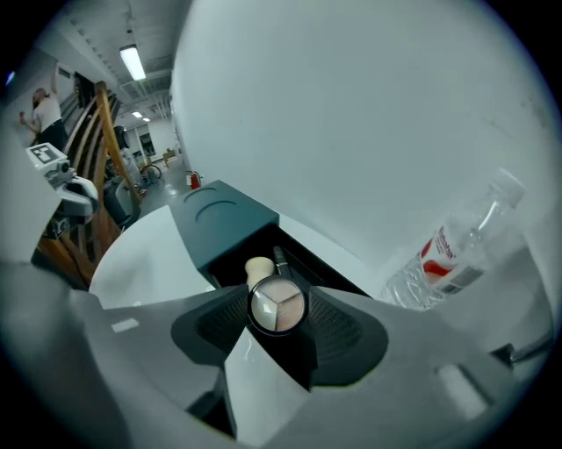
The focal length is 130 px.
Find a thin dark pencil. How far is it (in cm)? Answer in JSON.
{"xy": [282, 258], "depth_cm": 20.8}
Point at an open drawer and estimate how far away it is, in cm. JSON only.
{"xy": [299, 263], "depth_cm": 21.6}
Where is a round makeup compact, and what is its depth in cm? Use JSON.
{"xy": [277, 309], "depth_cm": 9.3}
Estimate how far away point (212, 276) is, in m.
0.16
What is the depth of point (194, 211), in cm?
23.7
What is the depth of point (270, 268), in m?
0.18
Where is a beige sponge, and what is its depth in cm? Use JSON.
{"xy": [257, 266], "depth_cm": 17.8}
